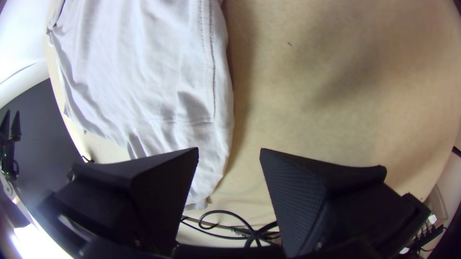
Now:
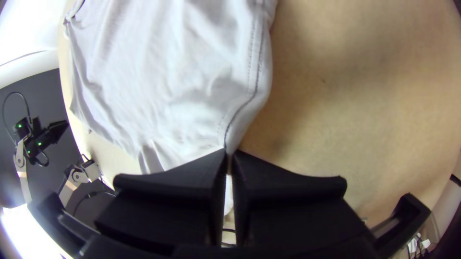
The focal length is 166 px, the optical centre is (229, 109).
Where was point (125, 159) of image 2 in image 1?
[117, 152]
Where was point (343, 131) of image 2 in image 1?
[321, 97]
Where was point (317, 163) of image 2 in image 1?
[297, 134]
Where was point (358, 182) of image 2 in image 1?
[348, 153]
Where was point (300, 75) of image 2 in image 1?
[263, 39]
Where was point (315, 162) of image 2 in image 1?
[295, 133]
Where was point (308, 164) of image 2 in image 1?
[287, 136]
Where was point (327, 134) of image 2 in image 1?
[303, 101]
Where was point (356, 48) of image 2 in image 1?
[322, 5]
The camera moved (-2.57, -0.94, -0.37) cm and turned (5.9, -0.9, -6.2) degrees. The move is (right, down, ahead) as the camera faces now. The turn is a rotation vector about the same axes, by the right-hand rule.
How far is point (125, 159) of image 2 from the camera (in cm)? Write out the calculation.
Same point in image 1: (117, 152)
Lens distortion: too large to triangulate
Depth by eye ≈ 28.1 cm
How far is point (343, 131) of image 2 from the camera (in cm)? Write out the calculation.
Same point in image 1: (321, 97)
Lens distortion: too large to triangulate
Depth by eye ≈ 12.0 cm
